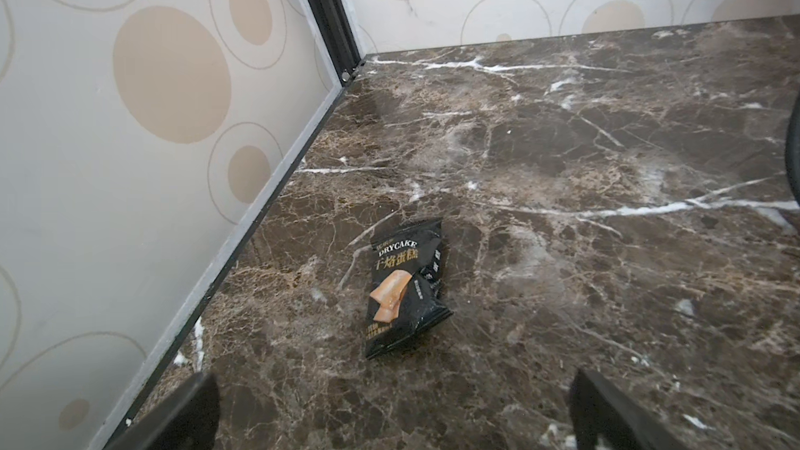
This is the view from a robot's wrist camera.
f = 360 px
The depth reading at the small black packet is 19.5 centimeters.
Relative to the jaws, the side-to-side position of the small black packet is 0.7 centimeters right.
